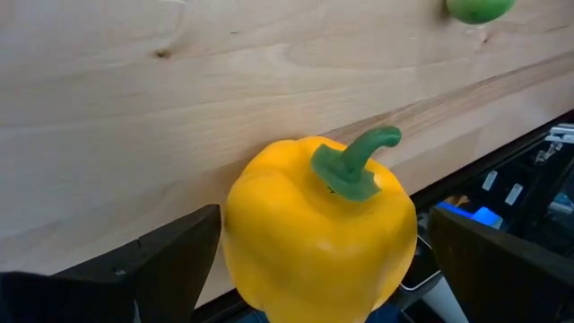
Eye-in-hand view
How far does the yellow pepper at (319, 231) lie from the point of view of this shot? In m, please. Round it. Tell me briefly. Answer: 0.09 m, roughly.
